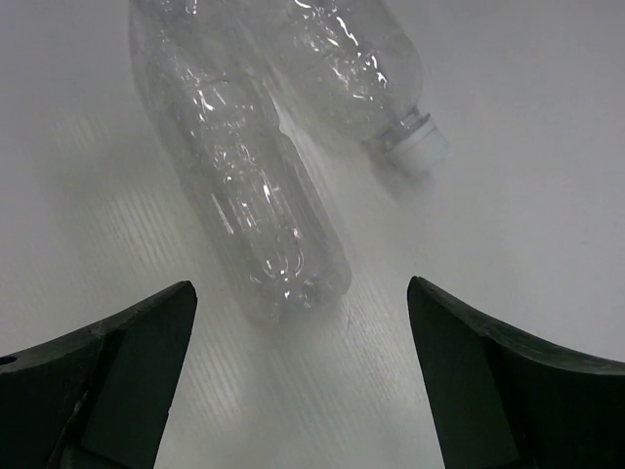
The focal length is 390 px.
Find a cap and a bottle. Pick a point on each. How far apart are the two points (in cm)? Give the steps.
Cap: at (426, 147), depth ~ 20.3 cm
Bottle: at (344, 53), depth ~ 19.1 cm
Difference in the image plane ~ 6.2 cm
Depth difference = 20.3 - 19.1 = 1.2 cm
Distance = sqrt(difference in the image plane**2 + depth difference**2) = sqrt(6.2**2 + 1.2**2) = 6.3 cm
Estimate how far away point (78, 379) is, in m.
0.076
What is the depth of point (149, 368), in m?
0.108
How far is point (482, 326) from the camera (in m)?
0.093
